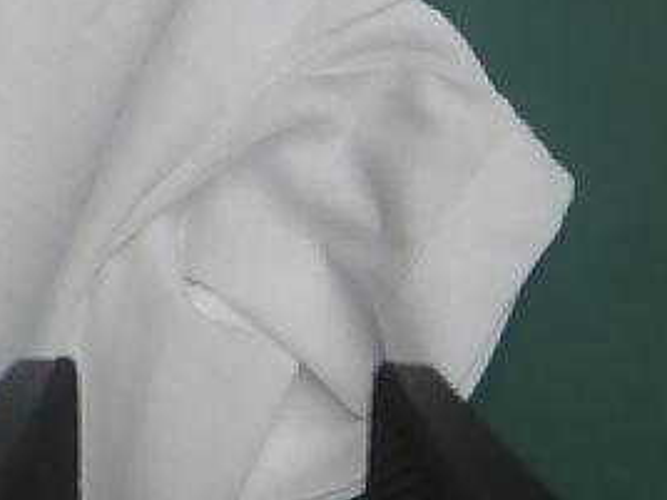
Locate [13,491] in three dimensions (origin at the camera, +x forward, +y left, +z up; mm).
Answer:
(92, 24, -18)

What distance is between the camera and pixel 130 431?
1.014ft

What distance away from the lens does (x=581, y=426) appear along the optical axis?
31.5cm

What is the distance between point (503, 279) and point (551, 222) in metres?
0.018

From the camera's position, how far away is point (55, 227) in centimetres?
30.8

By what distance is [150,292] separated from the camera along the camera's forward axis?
0.307m

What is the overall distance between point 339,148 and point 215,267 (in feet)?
0.142

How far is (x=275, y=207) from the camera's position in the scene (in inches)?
12.13

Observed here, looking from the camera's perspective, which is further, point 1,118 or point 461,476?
point 1,118

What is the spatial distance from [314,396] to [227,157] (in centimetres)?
6.2

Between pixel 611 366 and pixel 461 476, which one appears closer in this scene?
pixel 461 476

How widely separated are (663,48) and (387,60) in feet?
0.223

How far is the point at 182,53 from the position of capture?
0.306m

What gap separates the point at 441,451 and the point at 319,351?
0.205 meters

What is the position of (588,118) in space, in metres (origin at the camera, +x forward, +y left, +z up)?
(0.313, -0.063, 0.033)

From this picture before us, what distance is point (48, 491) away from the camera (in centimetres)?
10.5

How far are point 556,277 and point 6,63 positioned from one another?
14.8 centimetres

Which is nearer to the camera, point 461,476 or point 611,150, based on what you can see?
point 461,476

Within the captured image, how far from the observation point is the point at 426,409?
110 mm

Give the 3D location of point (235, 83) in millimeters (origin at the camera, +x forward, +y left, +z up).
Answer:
(306, 25, 42)

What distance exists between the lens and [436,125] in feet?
1.014
